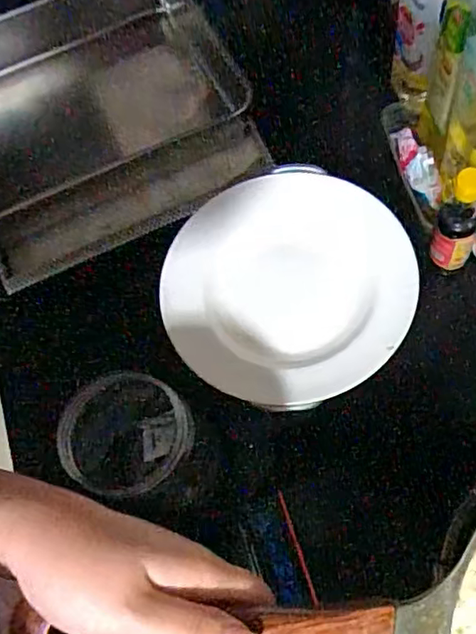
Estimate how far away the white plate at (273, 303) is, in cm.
47.8
